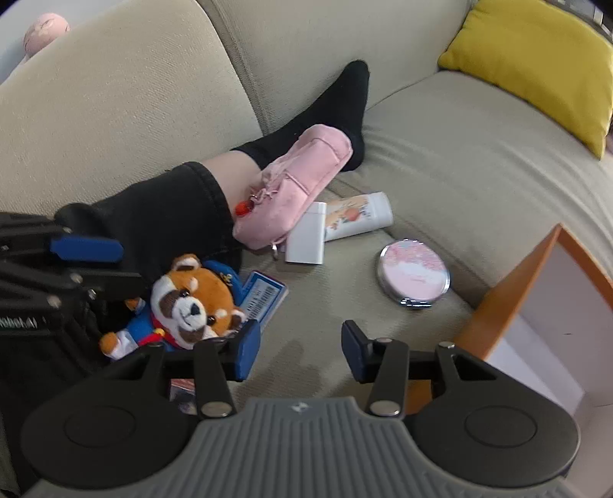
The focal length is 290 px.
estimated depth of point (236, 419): 2.1 inches
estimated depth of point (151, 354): 3.0 inches
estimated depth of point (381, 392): 2.4 inches
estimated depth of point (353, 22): 13.2 inches
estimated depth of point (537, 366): 7.5 inches
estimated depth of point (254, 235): 8.7 inches
